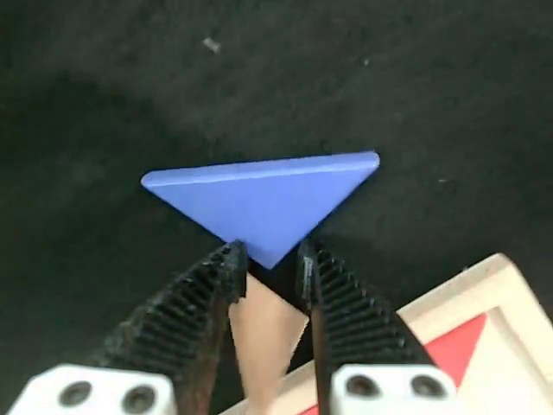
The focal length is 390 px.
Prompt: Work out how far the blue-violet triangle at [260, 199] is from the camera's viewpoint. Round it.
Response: 11 centimeters

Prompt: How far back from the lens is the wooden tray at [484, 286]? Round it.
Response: 12 centimeters

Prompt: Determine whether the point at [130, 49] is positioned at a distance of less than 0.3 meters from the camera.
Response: Yes

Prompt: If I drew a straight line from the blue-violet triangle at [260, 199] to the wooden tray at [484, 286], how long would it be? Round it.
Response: 7 centimeters

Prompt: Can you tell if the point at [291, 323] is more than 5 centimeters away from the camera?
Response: Yes

